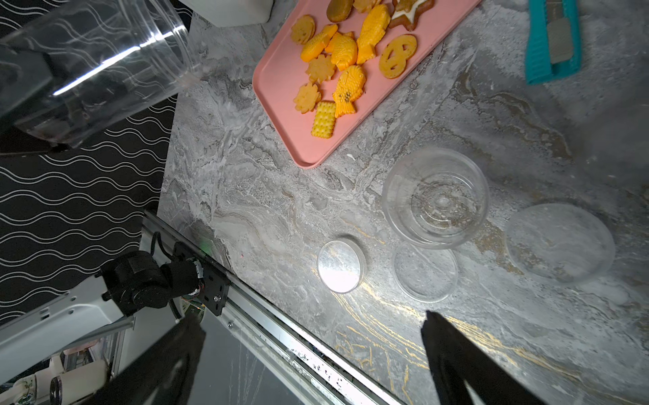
Relative to the camera, pixel 47,174 sits at a depth of 0.48 meters.
The range from the camera to pixel 509,375 is 0.07 meters.
Of pixel 184,211 and pixel 362,234, the lower depth value goes to pixel 362,234.
Of pixel 233,67 and pixel 569,169, the camera is closer to pixel 569,169.
From the lens, pixel 55,187 is about 0.50 meters away.
The estimated distance from pixel 509,375 to pixel 362,234 is 0.23 meters.
